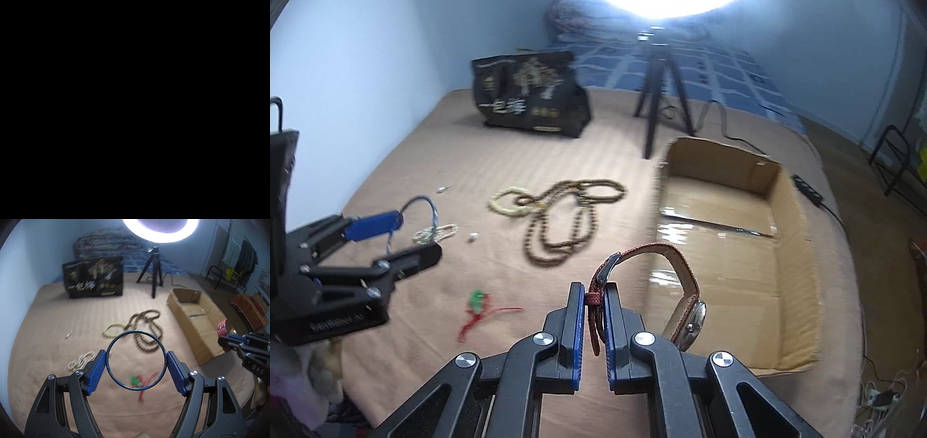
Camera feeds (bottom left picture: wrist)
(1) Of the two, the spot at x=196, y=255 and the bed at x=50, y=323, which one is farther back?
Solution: The spot at x=196, y=255
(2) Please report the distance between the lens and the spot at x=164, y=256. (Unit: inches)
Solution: 54.1 in
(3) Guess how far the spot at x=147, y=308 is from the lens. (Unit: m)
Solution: 0.342 m
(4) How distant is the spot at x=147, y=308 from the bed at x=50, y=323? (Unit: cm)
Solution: 33.9 cm
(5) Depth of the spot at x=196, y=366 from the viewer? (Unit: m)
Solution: 0.223 m
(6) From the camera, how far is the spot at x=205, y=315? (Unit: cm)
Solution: 34.3 cm
